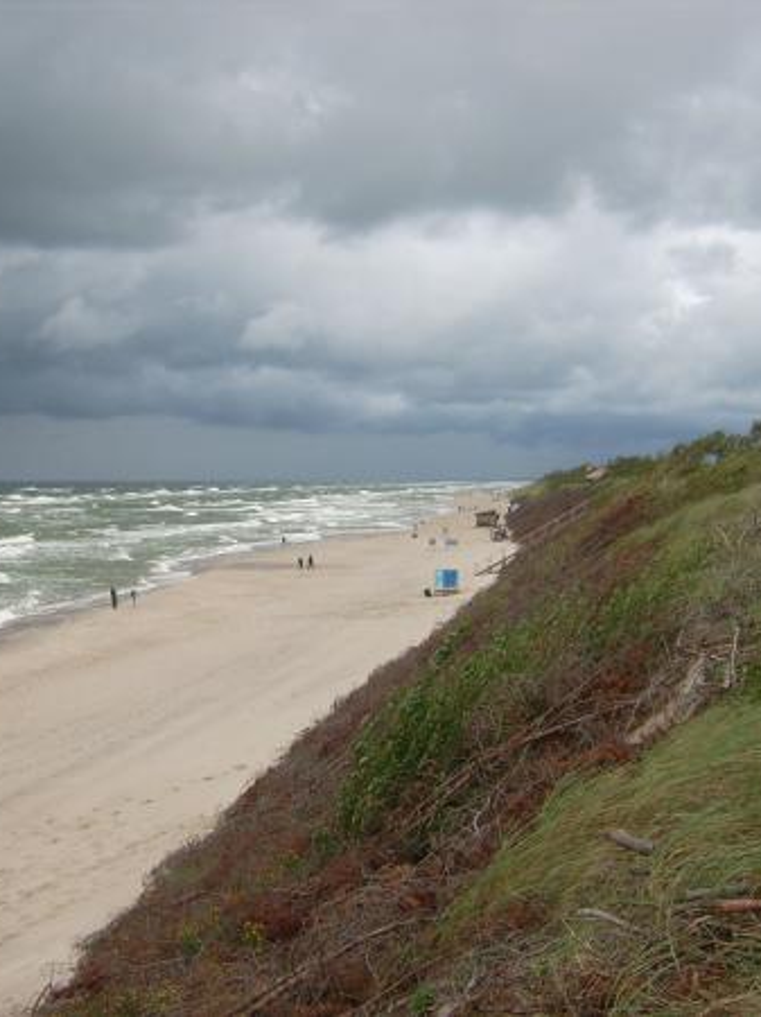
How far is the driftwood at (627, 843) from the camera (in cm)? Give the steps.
Edge pixels: (606, 832), (654, 851)
Physical size ≈ 20.2 cm
Apparent size = √((654 − 606)² + (851 − 832)²) = 52 px
Focal length ≈ 920 px
Depth = focal length × physical size ÷ apparent size = 920 × 20.2 ÷ 52 = 357.4 cm
